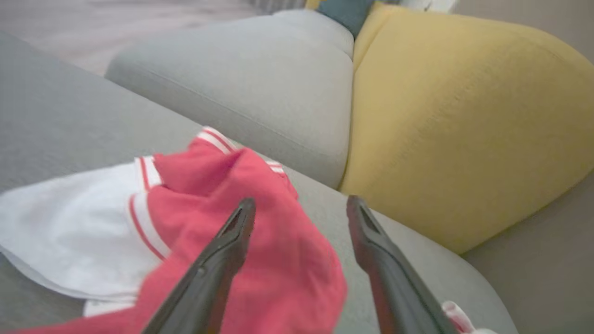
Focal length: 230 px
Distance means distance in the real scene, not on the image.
(1) Could you work out the distance between pixel (400, 308) and pixel (194, 98)? Tell me briefly.
Solution: Approximately 19.9 inches.
(2) Could you work out the distance between pixel (421, 291) and pixel (212, 117)? Tell me briefly.
Solution: Approximately 18.8 inches.
(3) Could you work out the distance between pixel (358, 320) and pixel (412, 190)? Tell me briefly.
Solution: Approximately 11.1 inches.
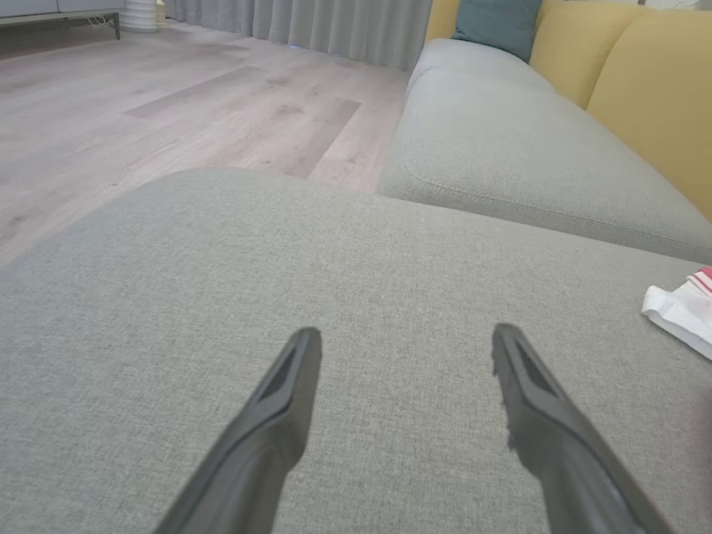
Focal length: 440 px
(4) Could you work out the distance between pixel (491, 395) and pixel (350, 89)? Tell me briefly.
Solution: Approximately 103.7 inches.
(5) Could you work out the distance between pixel (33, 198) and pixel (624, 91)? Tell me briefly.
Solution: Approximately 61.9 inches.
(6) Could you work out the distance between pixel (218, 36) and pixel (365, 420)? Tell me briefly.
Solution: Approximately 149.2 inches.
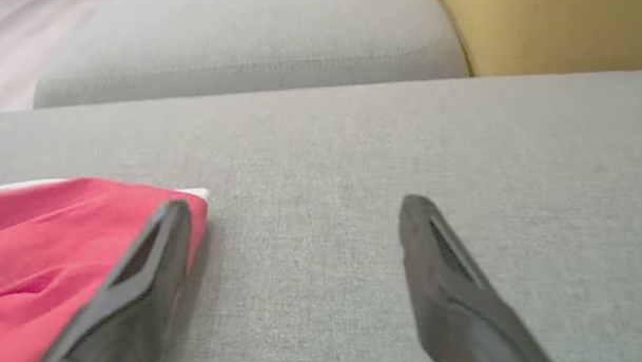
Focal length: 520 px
(7) Could you work out the distance between pixel (617, 281) and pixel (28, 289)? Tell me briefly.
Solution: Approximately 10.2 inches.
(8) Could you work out the distance between pixel (536, 188) and pixel (193, 325)? Tell me briefly.
Solution: Approximately 7.8 inches.
(9) Could you work out the distance between pixel (516, 131) and pixel (521, 159)? Tell me briefly.
Solution: Approximately 1.5 inches.
